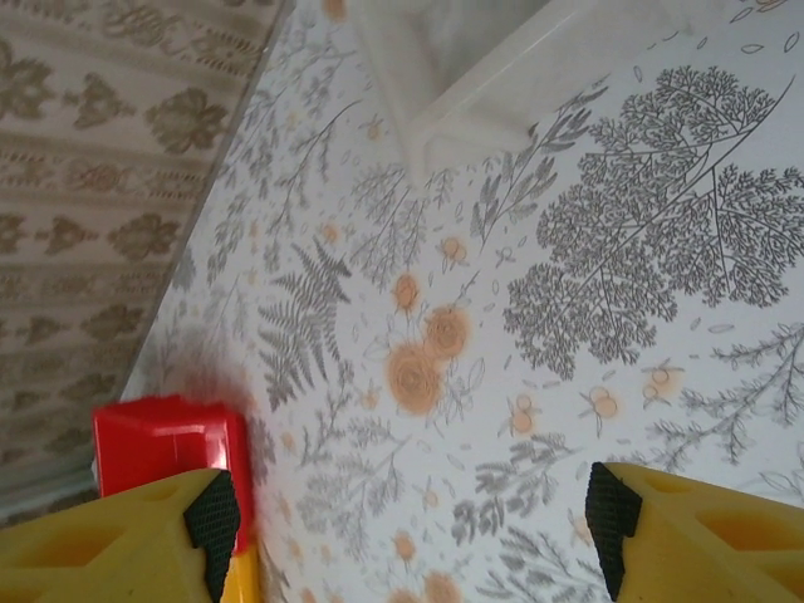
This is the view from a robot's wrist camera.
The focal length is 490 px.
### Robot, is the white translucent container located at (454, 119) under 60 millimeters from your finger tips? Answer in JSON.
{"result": false}

